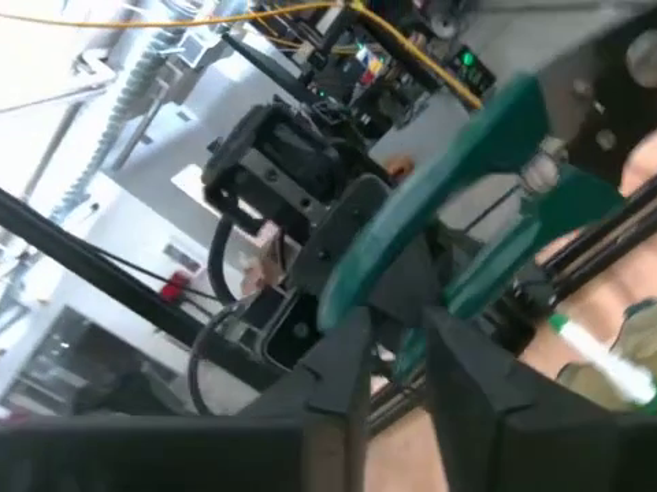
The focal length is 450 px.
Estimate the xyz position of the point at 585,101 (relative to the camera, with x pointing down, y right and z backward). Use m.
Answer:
(-0.041, 0.073, -0.121)

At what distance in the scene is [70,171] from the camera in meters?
4.536

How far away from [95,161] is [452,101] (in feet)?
15.327

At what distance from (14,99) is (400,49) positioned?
3.416m

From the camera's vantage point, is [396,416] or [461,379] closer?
[461,379]

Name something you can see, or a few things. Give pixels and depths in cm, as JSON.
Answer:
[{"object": "metal blades", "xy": [641, 62], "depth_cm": 11.8}, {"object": "green spray bottle", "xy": [630, 383], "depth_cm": 29.8}]

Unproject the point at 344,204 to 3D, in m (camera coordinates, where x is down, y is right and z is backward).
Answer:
(-0.018, 0.007, -0.196)

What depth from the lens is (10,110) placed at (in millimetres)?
3420

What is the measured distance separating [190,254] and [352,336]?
550.5cm

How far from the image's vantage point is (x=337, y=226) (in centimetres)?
19.6

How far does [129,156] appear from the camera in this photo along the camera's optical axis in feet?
16.663

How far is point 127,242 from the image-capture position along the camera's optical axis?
5.197m

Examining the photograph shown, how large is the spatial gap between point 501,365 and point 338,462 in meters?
0.032

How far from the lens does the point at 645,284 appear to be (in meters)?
0.511

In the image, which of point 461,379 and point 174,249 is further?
point 174,249

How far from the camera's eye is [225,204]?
20.3 cm

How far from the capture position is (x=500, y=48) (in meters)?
4.755

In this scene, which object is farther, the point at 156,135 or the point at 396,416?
the point at 156,135
